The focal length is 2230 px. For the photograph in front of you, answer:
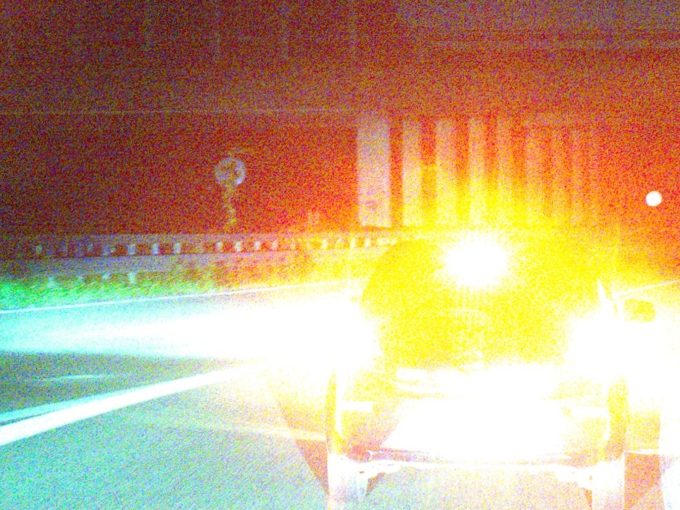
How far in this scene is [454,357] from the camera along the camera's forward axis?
10.9 metres

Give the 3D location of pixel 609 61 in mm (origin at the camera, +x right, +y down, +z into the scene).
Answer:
(8020, -5706, 66152)

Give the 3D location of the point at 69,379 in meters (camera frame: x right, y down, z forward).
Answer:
(-2.61, 1.19, 21.59)

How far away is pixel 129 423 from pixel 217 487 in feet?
13.0

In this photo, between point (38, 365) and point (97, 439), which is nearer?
point (97, 439)

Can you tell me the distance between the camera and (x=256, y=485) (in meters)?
13.5

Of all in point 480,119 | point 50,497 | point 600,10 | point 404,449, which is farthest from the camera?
point 480,119

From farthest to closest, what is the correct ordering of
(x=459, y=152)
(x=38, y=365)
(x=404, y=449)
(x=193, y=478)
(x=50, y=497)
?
1. (x=459, y=152)
2. (x=38, y=365)
3. (x=193, y=478)
4. (x=50, y=497)
5. (x=404, y=449)

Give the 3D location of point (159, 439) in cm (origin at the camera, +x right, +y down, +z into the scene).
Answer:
(-130, 133, 1614)

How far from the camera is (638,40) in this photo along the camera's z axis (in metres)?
66.1

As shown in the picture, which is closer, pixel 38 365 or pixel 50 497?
pixel 50 497

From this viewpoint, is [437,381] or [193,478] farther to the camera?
[193,478]

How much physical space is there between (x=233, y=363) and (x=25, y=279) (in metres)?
13.0

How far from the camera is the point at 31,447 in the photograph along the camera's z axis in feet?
50.4

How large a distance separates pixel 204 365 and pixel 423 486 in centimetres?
1360

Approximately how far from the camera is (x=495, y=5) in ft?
217

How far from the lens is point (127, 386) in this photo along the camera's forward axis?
20.9m

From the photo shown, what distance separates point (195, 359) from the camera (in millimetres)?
25277

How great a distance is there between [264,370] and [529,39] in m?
45.6

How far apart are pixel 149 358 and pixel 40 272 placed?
41.5 feet

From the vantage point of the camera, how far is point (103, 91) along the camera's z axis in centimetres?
6501

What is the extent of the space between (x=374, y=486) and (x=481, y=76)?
181 feet

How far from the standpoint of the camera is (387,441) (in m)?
10.8
